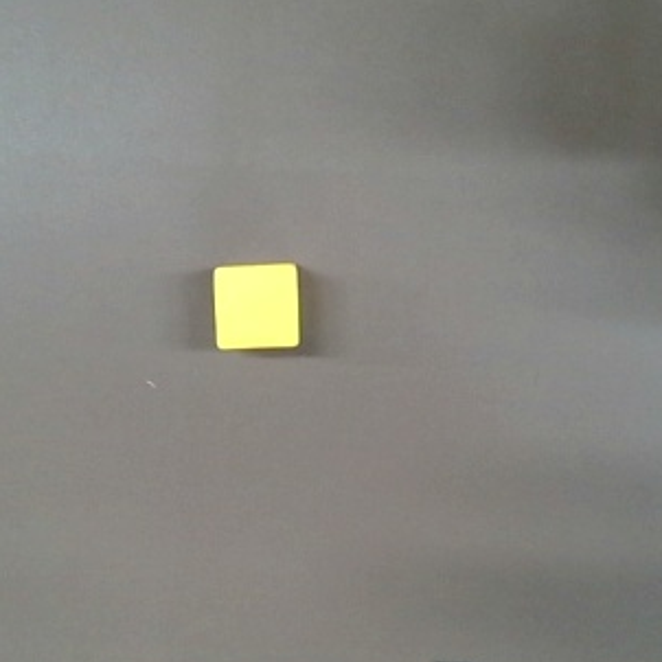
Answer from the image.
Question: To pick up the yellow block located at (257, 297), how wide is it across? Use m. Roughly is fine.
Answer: 0.05m.

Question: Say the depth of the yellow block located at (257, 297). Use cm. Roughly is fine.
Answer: 51cm.

